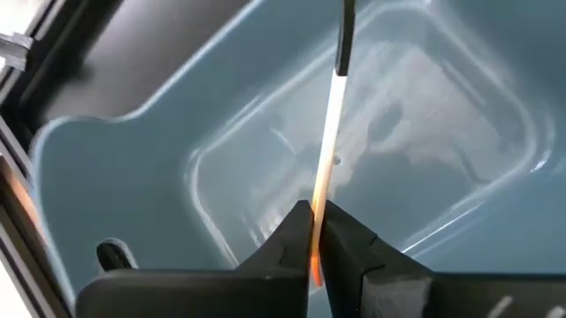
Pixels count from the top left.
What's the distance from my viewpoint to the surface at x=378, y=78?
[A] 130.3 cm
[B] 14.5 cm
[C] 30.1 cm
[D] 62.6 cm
[B] 14.5 cm
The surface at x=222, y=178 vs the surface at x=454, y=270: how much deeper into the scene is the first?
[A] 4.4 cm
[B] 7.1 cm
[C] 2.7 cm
[A] 4.4 cm
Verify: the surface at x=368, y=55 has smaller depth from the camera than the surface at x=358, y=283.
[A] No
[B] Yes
[A] No
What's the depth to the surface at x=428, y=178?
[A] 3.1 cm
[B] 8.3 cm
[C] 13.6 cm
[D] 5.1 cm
[C] 13.6 cm
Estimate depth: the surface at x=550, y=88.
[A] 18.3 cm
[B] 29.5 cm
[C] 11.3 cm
[C] 11.3 cm
